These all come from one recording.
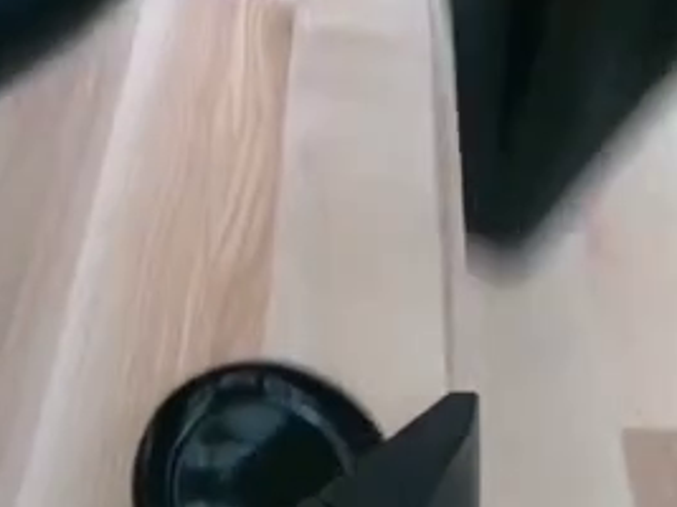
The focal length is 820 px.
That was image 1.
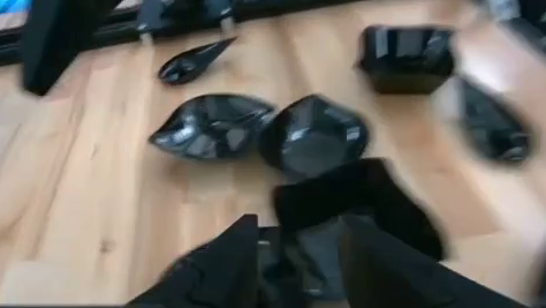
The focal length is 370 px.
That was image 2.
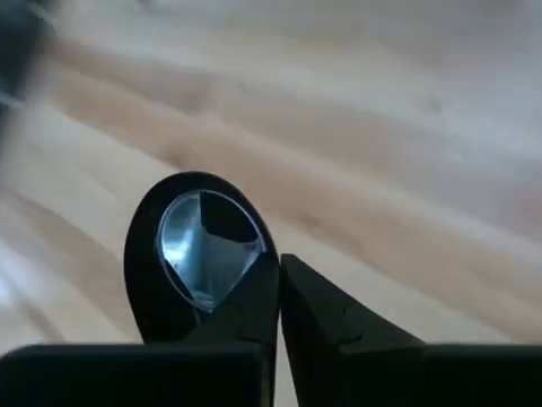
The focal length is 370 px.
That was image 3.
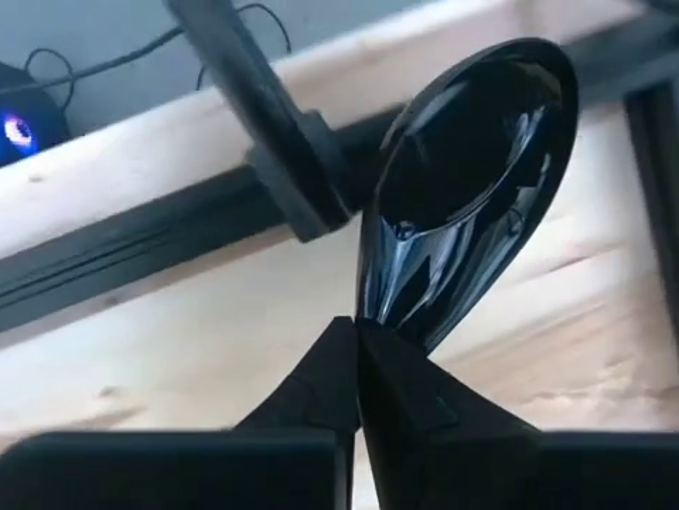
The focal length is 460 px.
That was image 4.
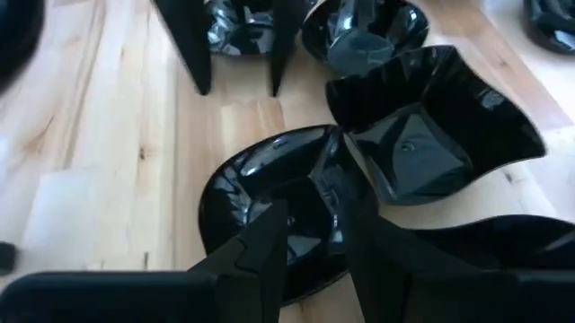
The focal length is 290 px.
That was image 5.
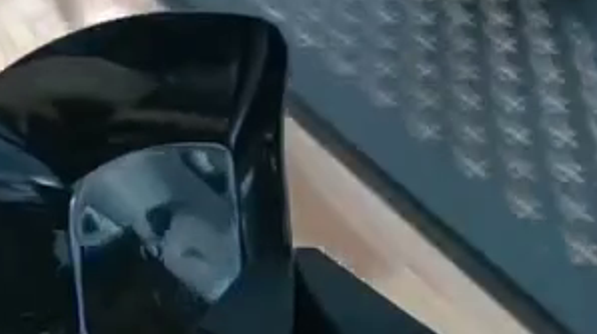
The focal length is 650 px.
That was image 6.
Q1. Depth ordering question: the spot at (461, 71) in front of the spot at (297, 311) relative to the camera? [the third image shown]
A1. no

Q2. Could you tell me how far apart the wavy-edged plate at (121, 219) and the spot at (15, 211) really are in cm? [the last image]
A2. 2.5

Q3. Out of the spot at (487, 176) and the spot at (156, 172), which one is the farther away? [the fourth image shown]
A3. spot at (156, 172)

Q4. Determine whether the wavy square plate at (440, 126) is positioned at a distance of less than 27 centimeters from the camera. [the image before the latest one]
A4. yes

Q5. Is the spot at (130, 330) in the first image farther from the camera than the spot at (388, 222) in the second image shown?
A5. no

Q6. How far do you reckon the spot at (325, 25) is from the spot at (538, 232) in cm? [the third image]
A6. 17.7

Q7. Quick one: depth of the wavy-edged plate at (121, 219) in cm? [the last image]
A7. 13.5

